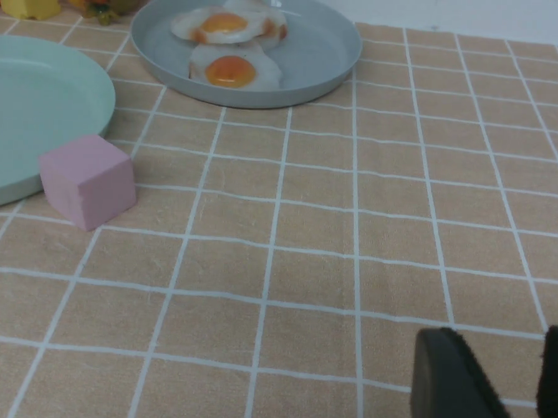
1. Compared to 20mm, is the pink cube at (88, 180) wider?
Yes.
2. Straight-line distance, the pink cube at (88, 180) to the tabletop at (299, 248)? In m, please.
Roughly 0.118m.
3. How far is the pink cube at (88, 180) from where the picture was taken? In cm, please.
Roughly 29.2cm.
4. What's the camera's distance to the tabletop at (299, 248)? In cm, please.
Roughly 31.5cm.
